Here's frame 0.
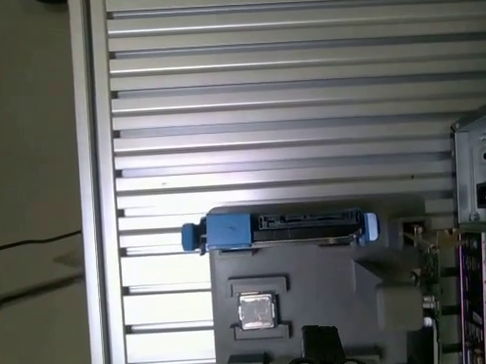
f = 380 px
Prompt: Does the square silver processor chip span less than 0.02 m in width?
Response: nope

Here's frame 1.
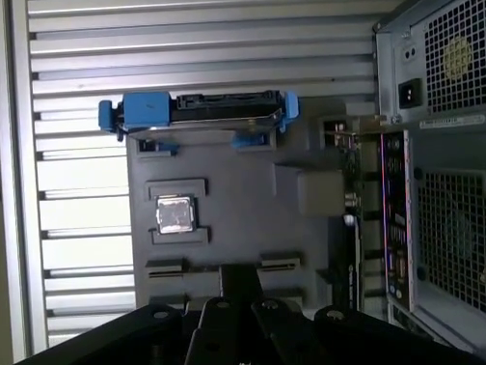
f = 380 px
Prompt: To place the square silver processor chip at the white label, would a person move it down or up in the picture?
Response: up

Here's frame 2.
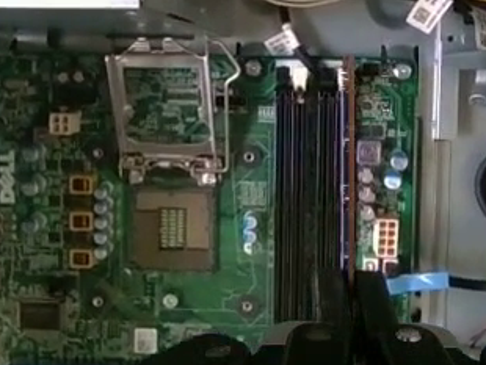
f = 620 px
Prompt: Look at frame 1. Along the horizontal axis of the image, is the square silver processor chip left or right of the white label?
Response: left

